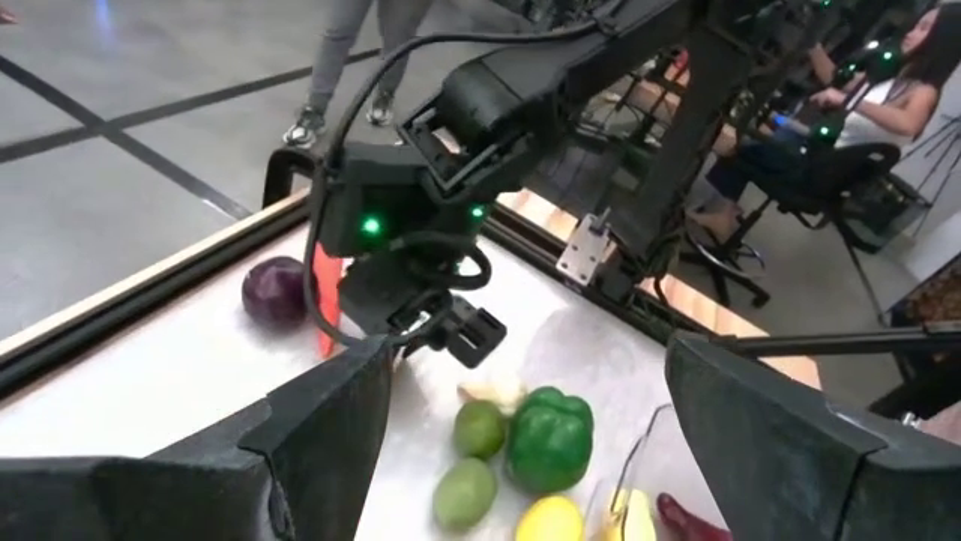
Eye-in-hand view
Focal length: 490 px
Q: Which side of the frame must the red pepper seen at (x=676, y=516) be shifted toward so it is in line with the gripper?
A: left
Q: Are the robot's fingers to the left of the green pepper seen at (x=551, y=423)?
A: yes
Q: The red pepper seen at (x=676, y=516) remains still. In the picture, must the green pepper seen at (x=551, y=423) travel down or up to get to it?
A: down
